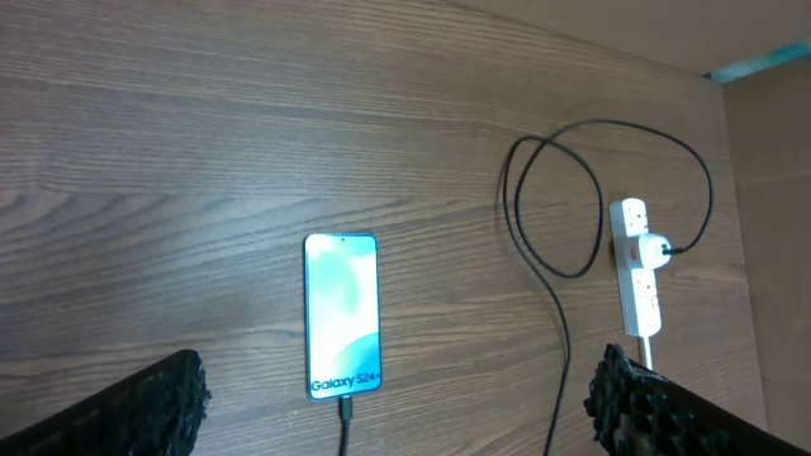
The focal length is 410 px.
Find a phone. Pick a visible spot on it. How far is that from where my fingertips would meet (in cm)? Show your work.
Where the fingertips would meet: at (402, 374), depth ≈ 9.5 cm
Phone: at (345, 360), depth ≈ 40.4 cm
Forward = object depth − fingertip depth = 40.4 − 9.5 = 30.9 cm
Right of the fingertips ≈ -5.9 cm
Down from the fingertips ≈ 9.5 cm
Straight-line distance = √(forward² + right² + down²) = √(30.9² + (-5.9)² + 9.5²) = 32.9 cm
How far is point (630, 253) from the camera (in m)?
0.595
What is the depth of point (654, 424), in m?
0.078
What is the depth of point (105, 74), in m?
0.341
